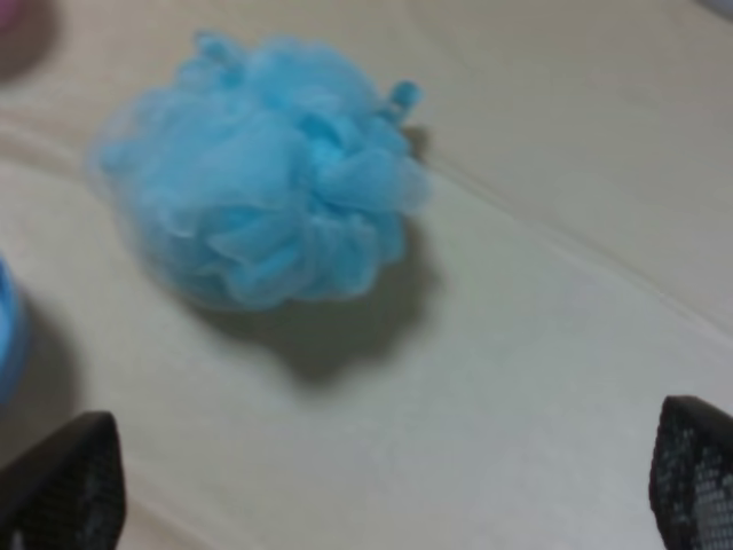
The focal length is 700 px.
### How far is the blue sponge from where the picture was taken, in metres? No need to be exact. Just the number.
0.28

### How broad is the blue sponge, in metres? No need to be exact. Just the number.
0.16

